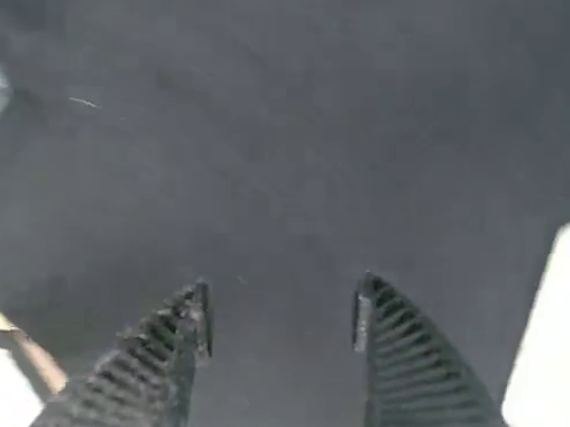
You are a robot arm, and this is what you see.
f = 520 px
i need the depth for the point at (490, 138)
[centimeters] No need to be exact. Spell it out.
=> twenty centimetres
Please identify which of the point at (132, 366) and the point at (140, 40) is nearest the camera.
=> the point at (132, 366)
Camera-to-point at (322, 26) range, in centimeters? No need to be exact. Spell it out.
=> eighteen centimetres
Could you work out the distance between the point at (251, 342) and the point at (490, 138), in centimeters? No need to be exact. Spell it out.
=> twelve centimetres
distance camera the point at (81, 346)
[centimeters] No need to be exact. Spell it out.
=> twenty-one centimetres
